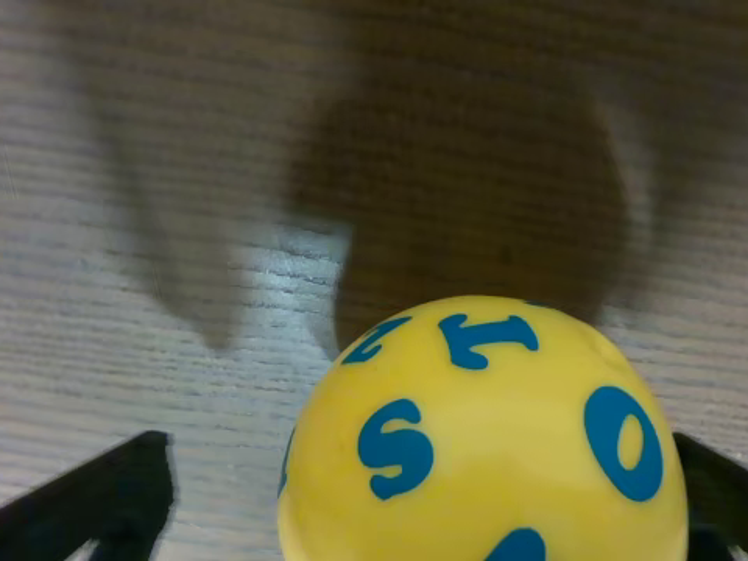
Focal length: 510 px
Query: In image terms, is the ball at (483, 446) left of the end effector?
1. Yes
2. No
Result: 2.
